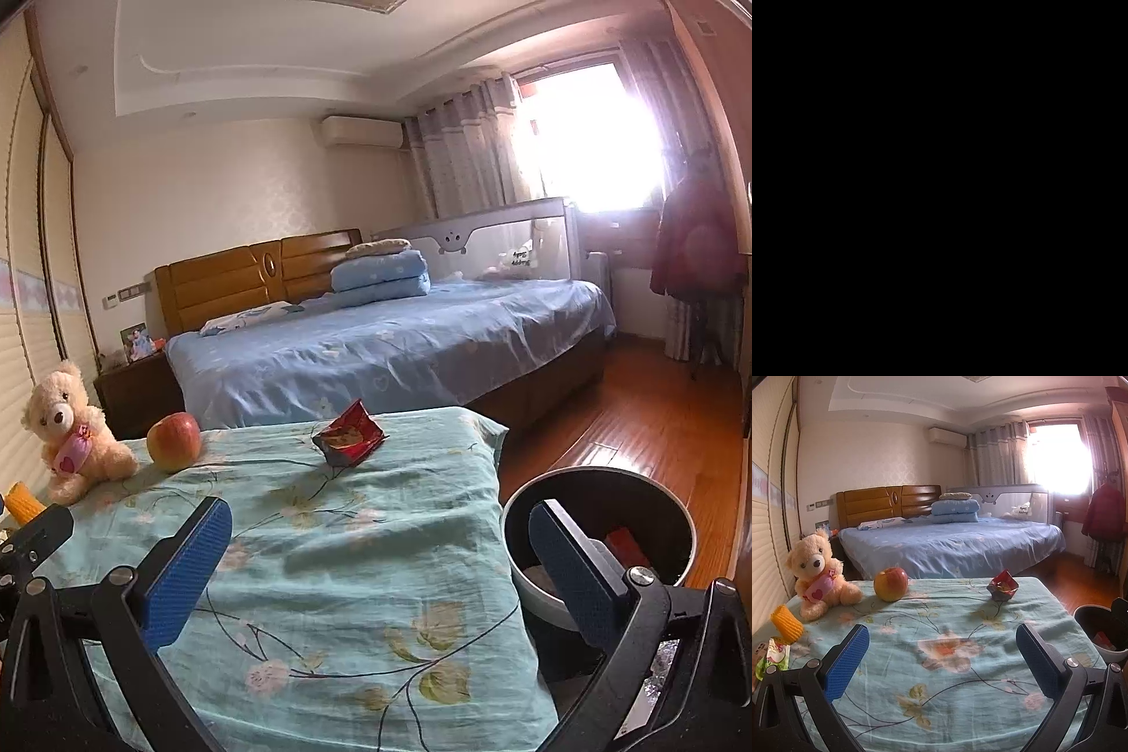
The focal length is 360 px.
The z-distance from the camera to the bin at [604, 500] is 33 centimeters.
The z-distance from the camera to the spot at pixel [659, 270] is 154 centimeters.
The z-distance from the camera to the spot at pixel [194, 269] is 231 centimeters.
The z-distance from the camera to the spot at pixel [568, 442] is 118 centimeters.
